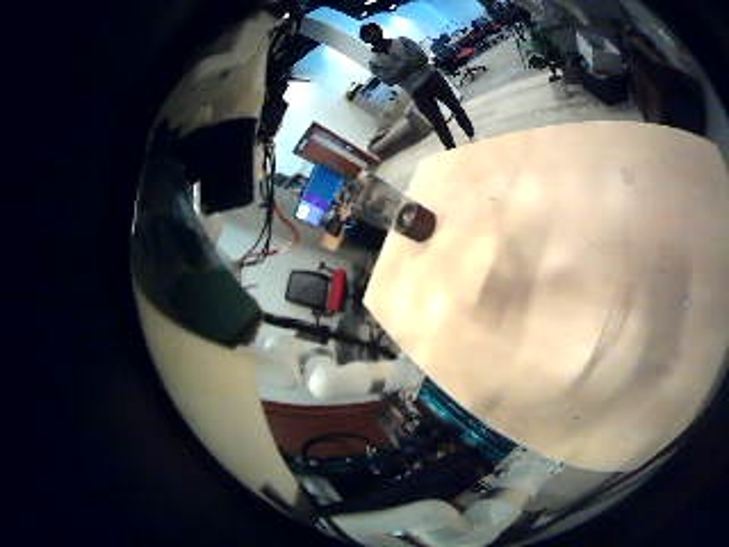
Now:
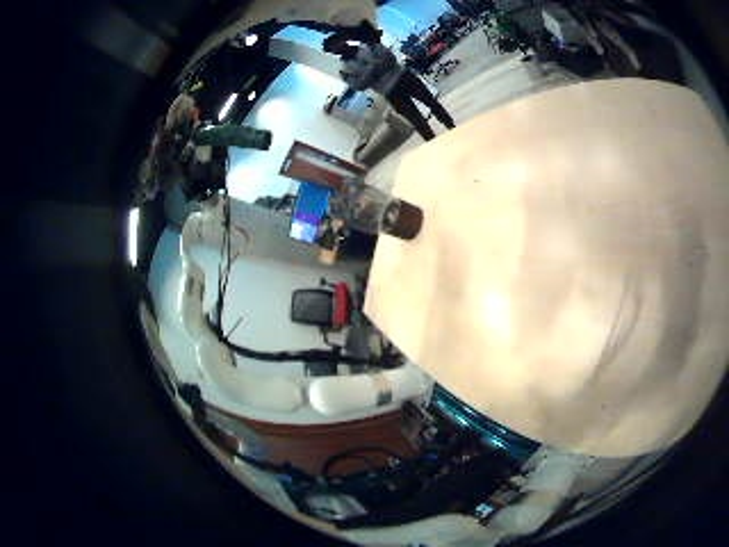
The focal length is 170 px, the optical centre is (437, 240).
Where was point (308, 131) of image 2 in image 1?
[327, 114]
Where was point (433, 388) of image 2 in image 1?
[423, 383]
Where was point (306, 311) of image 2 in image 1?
[301, 292]
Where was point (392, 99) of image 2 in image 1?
[417, 97]
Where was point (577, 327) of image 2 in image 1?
[562, 344]
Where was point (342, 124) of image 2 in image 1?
[362, 112]
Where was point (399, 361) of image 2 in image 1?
[390, 353]
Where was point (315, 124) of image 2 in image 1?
[335, 108]
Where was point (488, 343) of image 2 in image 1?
[482, 348]
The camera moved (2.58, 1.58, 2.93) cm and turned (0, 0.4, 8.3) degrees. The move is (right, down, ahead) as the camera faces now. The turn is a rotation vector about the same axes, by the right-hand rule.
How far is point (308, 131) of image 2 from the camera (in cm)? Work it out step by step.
Match in image 1: (327, 114)
Lens distortion: too large to triangulate
Depth ≈ 283.4 cm
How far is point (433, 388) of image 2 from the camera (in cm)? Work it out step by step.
Match in image 1: (423, 383)
Lens distortion: too large to triangulate
Depth ≈ 38.0 cm
